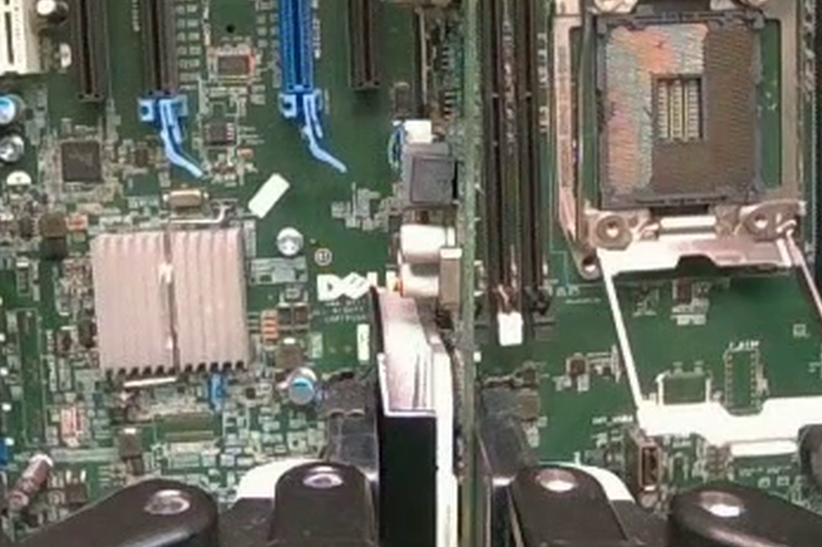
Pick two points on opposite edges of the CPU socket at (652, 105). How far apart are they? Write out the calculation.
Actual size ≈ 7.6 cm
Edge pixels: (554, 109), (796, 100)
Size in the image = √((796 − 554)² + (109 − 100)²) = 242 px
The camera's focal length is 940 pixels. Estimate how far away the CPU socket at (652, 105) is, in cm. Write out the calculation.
Distance from the camera = focal length × actual size ÷ size in the image = 940 × 7.6 ÷ 242 = 29.5 cm
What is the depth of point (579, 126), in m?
0.285
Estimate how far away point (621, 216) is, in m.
0.287
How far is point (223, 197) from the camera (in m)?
0.284
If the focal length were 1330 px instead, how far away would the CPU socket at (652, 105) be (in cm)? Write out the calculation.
Distance from the camera = focal length × actual size ÷ size in the image = 1330 × 7.6 ÷ 242 = 41.8 cm
